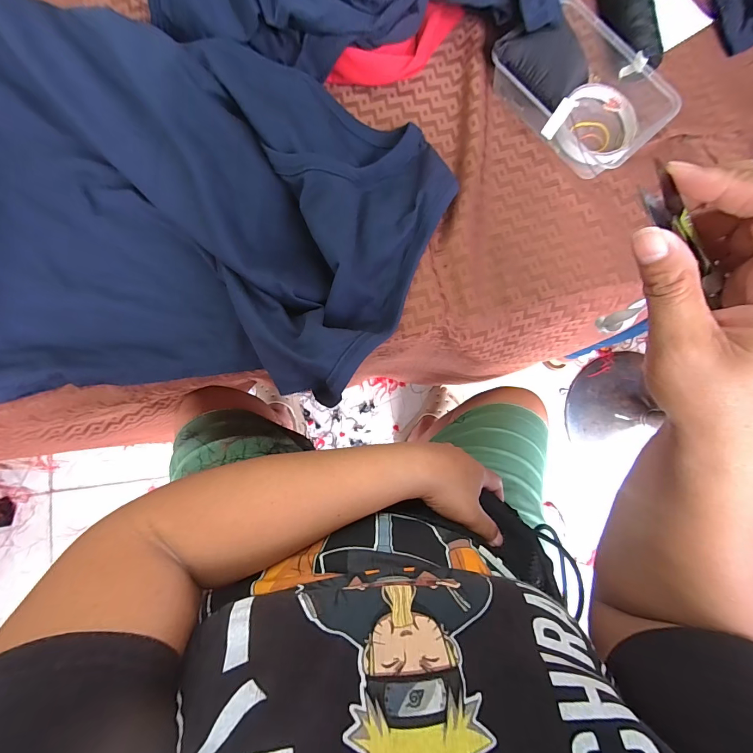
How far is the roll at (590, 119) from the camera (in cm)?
38.0
